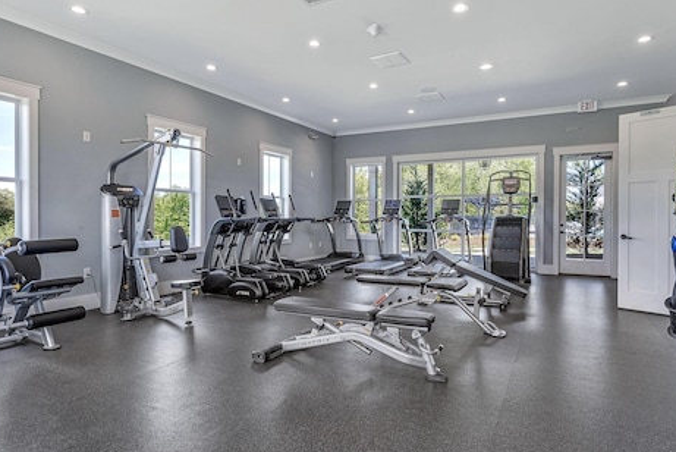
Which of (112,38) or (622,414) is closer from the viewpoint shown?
(622,414)

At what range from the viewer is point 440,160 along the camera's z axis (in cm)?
937

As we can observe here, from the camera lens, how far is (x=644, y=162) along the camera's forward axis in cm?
498

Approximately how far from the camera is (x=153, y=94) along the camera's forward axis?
19.9 feet

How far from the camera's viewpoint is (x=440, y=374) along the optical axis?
301 centimetres

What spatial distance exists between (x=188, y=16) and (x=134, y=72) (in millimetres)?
1742

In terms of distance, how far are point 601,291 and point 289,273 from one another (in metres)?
4.82

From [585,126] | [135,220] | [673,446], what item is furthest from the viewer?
[585,126]

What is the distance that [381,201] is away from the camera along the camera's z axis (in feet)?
33.0

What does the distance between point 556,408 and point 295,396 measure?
162 centimetres

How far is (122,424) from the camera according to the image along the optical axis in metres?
2.42

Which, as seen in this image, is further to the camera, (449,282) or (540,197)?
(540,197)

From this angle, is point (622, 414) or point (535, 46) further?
point (535, 46)

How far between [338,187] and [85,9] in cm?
687

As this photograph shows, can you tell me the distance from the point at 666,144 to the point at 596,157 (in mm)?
3320

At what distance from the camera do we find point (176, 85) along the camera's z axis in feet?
21.1

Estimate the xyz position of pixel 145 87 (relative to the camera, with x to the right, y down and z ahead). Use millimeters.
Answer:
(-2724, -1975, 5955)

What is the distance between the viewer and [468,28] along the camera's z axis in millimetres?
4721

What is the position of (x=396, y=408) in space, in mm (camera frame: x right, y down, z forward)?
(360, 1110, 2573)

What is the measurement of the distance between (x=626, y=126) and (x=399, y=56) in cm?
297

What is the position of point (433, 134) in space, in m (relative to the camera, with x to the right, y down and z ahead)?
(2.17, -2.09, 9.46)

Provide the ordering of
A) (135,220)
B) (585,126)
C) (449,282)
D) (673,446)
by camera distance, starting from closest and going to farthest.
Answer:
(673,446) < (449,282) < (135,220) < (585,126)

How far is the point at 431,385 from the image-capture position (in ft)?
9.58
